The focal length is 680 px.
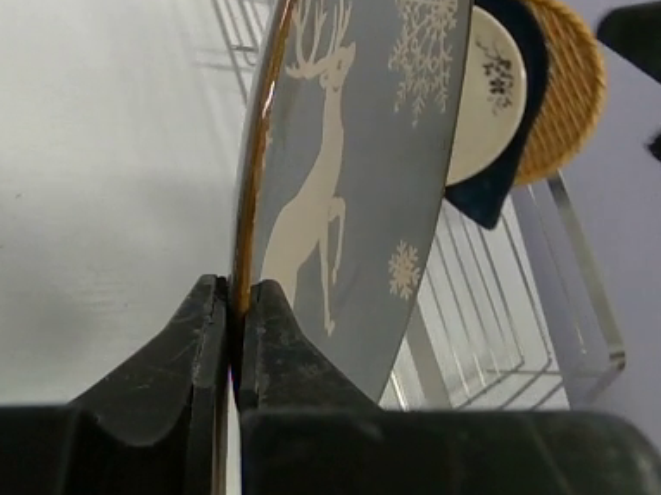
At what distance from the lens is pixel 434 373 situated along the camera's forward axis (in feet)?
1.24

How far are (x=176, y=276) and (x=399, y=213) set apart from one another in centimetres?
20.2

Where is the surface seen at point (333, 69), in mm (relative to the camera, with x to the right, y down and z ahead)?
(1, -43, 163)

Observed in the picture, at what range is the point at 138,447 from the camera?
0.135 feet

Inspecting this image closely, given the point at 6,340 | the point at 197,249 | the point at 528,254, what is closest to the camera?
the point at 6,340

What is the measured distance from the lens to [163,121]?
0.42m

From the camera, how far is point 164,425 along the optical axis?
0.230 ft

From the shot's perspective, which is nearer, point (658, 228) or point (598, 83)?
point (598, 83)

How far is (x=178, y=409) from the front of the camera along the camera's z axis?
77mm

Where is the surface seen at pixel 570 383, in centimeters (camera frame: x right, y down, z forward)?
(27.6, 15.7, 81.6)

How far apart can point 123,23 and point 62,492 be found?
1.401ft

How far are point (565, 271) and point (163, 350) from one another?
2.606ft

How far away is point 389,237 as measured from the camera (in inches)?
8.66

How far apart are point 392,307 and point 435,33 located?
0.09m

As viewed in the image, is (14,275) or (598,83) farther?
(598,83)

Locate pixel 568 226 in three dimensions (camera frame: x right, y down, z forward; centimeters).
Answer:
(21.1, -1.9, 62.1)

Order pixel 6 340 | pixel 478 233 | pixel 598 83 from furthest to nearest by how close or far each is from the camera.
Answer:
pixel 478 233 → pixel 598 83 → pixel 6 340

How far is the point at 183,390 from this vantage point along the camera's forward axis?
0.08m

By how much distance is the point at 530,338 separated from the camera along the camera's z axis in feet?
2.44

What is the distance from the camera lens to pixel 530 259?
0.85 m

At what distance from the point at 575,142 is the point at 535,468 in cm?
59.3

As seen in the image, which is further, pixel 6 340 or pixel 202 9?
pixel 202 9

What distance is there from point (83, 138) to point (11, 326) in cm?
11.7
